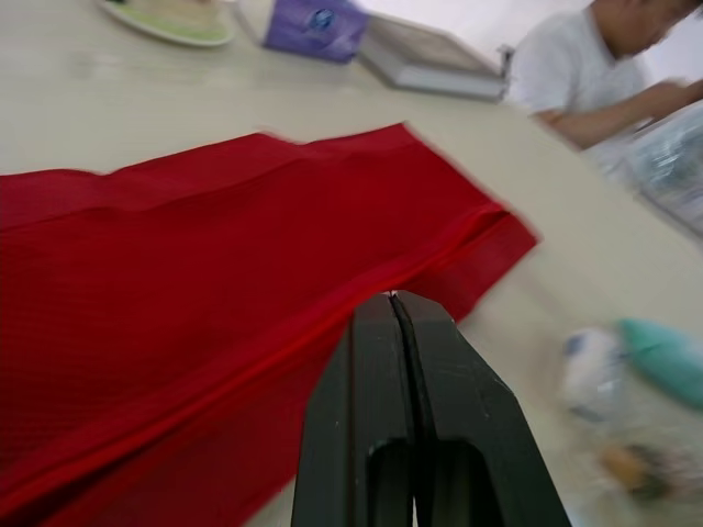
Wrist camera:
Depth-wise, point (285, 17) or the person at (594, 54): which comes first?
point (285, 17)
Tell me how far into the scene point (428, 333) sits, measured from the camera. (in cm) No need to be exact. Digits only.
7
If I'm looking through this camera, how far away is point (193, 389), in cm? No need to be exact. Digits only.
15
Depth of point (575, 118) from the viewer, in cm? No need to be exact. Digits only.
86
